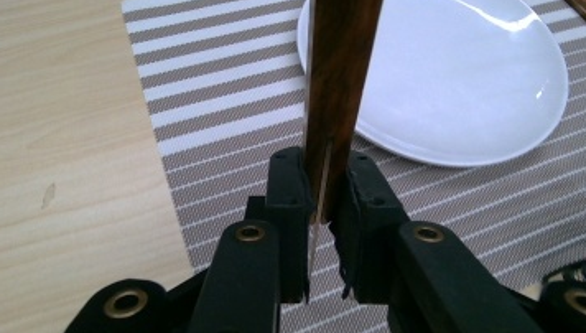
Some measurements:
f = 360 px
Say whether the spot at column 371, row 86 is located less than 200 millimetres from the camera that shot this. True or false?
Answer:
False
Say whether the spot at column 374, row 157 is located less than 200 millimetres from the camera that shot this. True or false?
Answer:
False
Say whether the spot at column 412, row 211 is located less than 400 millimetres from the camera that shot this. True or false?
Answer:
True
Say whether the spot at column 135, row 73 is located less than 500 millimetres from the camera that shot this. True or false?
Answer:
True
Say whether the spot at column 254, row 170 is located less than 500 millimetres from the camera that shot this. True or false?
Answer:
True
